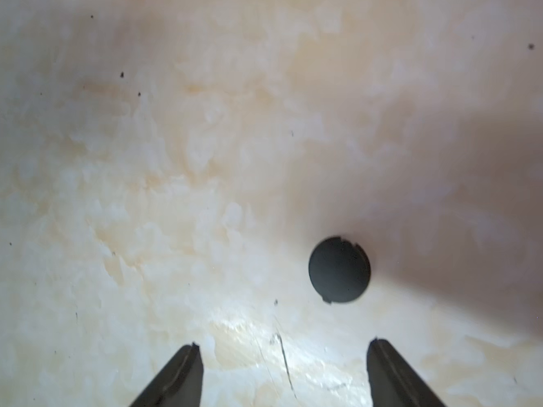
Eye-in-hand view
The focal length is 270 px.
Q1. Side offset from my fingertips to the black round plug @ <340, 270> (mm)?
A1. right 31 mm

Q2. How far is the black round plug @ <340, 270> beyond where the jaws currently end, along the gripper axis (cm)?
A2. 6.5 cm

